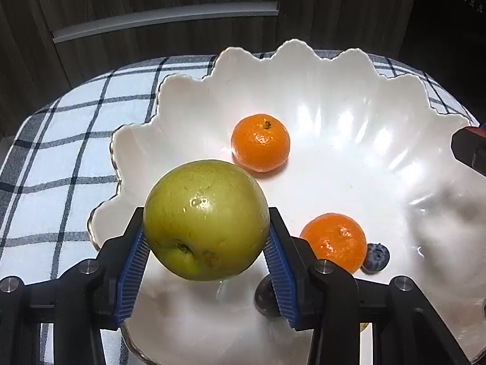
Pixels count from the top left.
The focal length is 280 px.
- To pick up the green apple, how wide is it across? Round it.
- 4 cm.
- closer to camera: the scalloped bowl or the green apple?
- The green apple.
